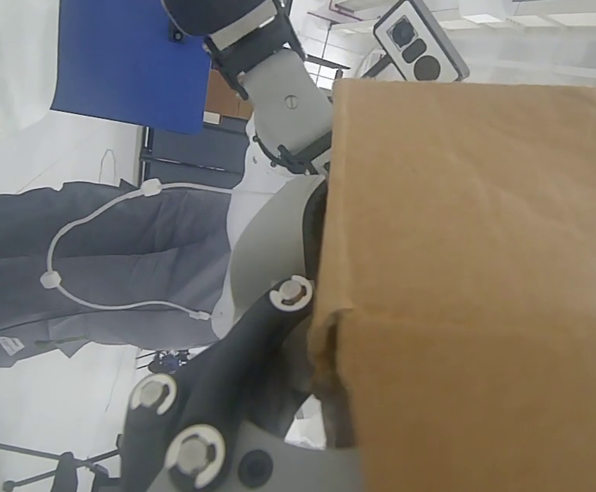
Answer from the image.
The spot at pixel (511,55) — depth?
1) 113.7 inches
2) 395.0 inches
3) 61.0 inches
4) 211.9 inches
4) 211.9 inches
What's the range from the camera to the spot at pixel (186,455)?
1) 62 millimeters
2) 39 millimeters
1) 62 millimeters
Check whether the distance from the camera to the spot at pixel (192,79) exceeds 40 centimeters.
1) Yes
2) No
1) Yes
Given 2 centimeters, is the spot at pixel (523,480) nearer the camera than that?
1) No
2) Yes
1) No
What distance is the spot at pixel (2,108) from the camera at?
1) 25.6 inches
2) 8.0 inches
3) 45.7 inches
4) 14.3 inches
4) 14.3 inches
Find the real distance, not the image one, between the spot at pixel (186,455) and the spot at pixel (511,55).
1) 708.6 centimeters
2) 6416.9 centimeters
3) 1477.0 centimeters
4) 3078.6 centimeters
1) 708.6 centimeters
